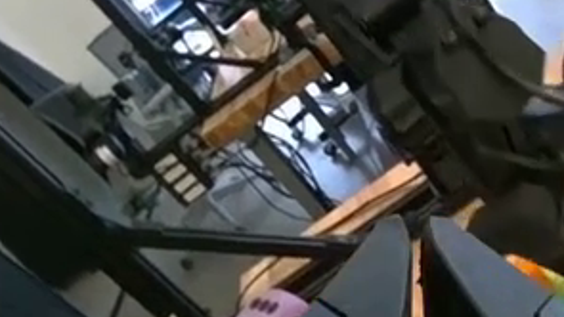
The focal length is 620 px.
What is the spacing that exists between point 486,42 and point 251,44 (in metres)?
1.703

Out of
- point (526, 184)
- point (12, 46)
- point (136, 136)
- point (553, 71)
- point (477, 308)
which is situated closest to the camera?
point (477, 308)

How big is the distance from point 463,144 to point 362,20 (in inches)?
4.42

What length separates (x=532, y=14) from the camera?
9.544 ft

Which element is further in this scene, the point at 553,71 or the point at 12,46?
the point at 12,46

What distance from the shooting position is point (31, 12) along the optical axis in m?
3.985

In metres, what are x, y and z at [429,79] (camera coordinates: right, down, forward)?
(0.092, -0.049, 0.378)

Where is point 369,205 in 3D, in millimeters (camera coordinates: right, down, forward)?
(123, 64, 853)

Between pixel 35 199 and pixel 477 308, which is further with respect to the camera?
pixel 35 199

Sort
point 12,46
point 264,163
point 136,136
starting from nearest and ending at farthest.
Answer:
point 264,163, point 136,136, point 12,46

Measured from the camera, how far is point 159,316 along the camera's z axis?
0.757 m

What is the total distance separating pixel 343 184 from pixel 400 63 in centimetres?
231.6

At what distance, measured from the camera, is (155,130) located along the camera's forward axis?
1993 mm

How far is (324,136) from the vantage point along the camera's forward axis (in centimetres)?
317.2

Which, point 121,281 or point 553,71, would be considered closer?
point 121,281

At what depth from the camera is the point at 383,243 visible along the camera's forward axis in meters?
0.093

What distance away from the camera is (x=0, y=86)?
393.8 centimetres

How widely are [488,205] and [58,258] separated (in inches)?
151.21

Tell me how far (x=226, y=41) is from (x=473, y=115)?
193.8 cm

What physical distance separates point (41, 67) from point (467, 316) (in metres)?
4.301

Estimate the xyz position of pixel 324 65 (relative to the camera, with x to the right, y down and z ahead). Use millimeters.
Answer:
(118, -249, 1674)

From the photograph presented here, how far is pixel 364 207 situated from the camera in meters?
0.858

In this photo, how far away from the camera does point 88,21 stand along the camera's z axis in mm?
3983
